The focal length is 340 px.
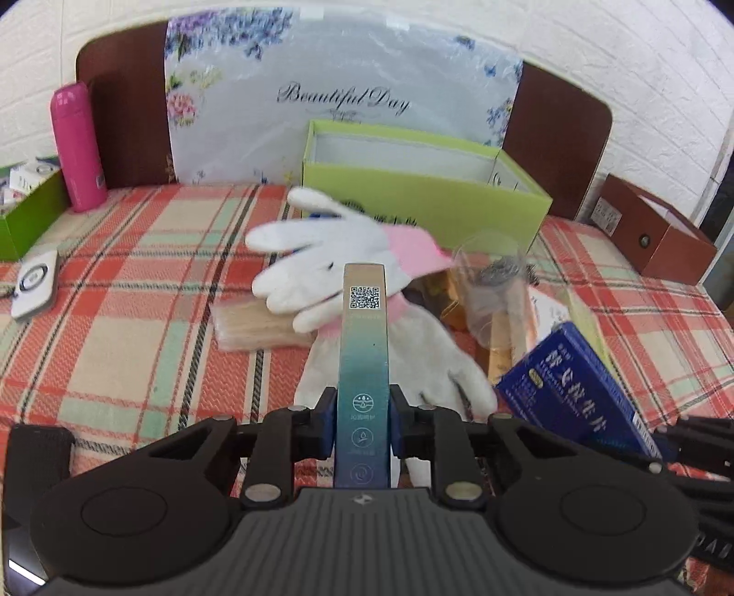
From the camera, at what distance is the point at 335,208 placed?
28.3cm

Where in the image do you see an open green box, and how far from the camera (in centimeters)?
(426, 202), 33.3 centimeters

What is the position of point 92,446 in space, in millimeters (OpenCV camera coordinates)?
(-189, 96, 169)

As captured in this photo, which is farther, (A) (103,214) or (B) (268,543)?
(A) (103,214)

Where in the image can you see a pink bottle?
[77,147]

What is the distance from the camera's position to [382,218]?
0.345m

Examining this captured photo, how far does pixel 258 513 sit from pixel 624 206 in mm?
679

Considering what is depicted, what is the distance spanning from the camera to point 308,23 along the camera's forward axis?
30.5 centimetres

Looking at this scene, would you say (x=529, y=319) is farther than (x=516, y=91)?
No

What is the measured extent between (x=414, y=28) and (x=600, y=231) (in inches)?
19.20

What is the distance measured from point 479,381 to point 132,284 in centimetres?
31.6

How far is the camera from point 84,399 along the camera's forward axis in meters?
0.190

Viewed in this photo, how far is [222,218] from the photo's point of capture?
36.7 centimetres

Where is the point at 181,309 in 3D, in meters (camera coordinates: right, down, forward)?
(-0.158, 0.000, 0.268)

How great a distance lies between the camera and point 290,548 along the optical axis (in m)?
0.046

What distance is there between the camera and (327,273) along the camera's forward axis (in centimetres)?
25.6

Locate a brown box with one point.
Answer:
(652, 229)

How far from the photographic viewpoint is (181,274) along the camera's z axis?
0.297m

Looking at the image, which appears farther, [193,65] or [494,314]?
[193,65]

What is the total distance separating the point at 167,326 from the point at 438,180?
28.4cm

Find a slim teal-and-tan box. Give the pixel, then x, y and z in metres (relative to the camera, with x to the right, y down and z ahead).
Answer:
(363, 348), at (0.000, 0.017, 0.148)
